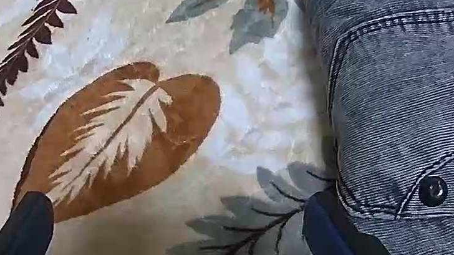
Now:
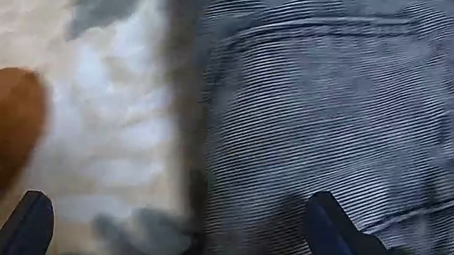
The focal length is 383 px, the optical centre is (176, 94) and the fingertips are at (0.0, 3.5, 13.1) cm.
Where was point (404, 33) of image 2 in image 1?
out of view
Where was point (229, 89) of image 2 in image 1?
[340, 72]
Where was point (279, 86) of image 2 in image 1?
[375, 64]
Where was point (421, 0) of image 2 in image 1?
out of view
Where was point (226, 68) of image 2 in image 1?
[338, 58]
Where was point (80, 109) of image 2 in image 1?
[242, 100]
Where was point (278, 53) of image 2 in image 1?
[374, 42]
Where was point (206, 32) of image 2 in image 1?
[326, 37]
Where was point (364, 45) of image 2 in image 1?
[436, 29]
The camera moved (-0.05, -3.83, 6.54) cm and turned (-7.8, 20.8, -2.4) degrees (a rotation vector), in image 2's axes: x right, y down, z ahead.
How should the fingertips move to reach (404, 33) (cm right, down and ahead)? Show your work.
Match in image 1: out of view, so can't triangulate
Depth: about 14.7 cm
Right of the camera: about 10.1 cm
Down from the camera: about -2.7 cm
Offset = (right, down, depth) - fingertips = (10.1, -2.7, 14.7) - (0.0, 3.5, 13.1) = (10.1, -6.2, 1.6) cm
Between the fingers? no
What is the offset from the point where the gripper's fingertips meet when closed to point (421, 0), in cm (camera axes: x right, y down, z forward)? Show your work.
Match in image 1: out of view, so can't triangulate
Depth: about 15.9 cm
Right of the camera: about 12.3 cm
Down from the camera: about -4.7 cm
Offset = (right, down, depth) - fingertips = (12.3, -4.7, 15.9) - (0.0, 3.5, 13.1) = (12.3, -8.2, 2.8) cm
Between the fingers? no
